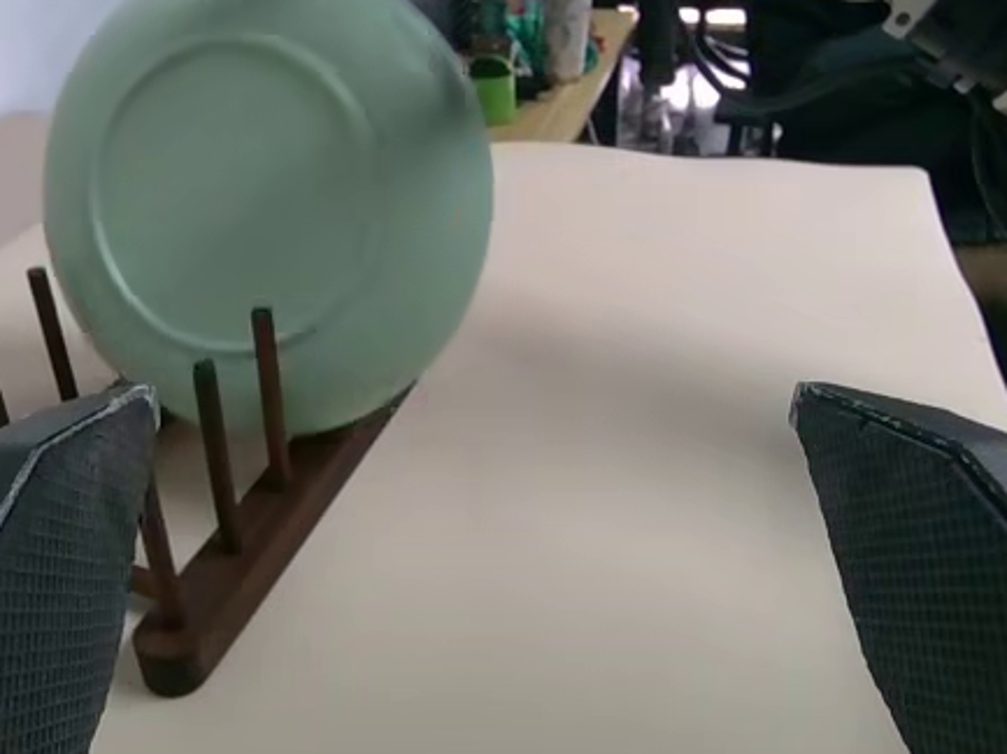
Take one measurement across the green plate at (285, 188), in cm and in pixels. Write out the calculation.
Physical size: about 16.5 cm
Opposite edges: (46, 170), (491, 205)
Size in the image = sqrt((491 - 46)^2 + (205 - 170)^2) = 446 px
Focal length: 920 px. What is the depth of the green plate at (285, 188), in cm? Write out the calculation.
Distance from the camera = focal length * physical size / size in the image = 920 * 16.5 / 446 = 34.0 cm
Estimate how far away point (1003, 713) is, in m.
0.068
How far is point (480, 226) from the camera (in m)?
0.348
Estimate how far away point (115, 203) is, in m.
0.330
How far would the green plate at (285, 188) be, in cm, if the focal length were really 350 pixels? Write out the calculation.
Distance from the camera = focal length * physical size / size in the image = 350 * 16.5 / 446 = 12.9 cm
